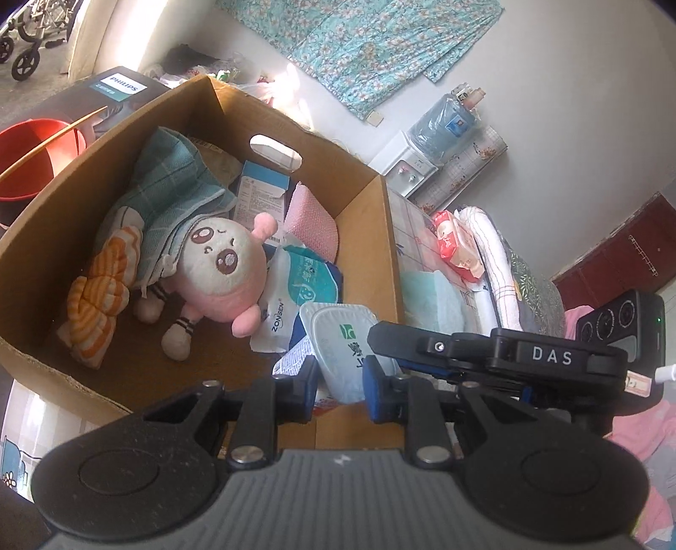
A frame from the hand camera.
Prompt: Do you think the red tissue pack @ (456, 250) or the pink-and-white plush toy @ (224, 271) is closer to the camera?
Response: pink-and-white plush toy

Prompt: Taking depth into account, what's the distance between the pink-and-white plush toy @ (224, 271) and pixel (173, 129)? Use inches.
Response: 8.3

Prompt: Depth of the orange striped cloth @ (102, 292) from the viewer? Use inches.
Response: 6.8

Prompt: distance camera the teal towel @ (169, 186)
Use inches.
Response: 9.7

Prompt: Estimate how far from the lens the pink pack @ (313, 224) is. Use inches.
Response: 14.7

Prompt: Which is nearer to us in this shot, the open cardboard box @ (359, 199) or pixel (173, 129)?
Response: pixel (173, 129)

